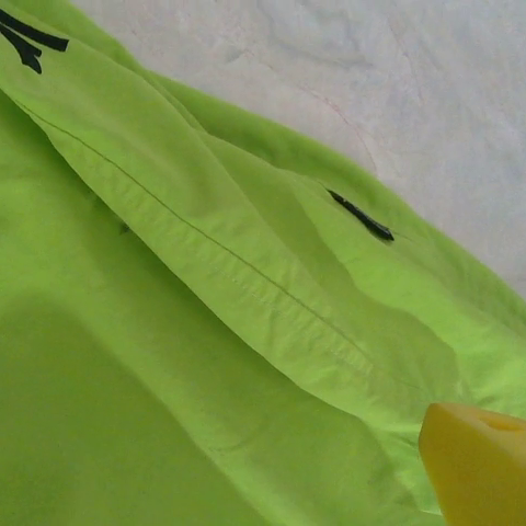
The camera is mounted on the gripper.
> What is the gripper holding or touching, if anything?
The yellow gripper finger at the lower right appears to be touching or right next to the bright green fabric.
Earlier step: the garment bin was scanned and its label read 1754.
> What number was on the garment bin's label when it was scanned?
The garment bin's label read 1754.
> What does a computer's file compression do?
It makes files take up less storage space by encoding their data more efficiently.
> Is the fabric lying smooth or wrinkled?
Wrinkled, with folds
> What is the Euclidean distance from the gripper fingertips to the green shorts located at column 186, row 274?
0.075m
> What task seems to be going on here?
Handling or folding a garment
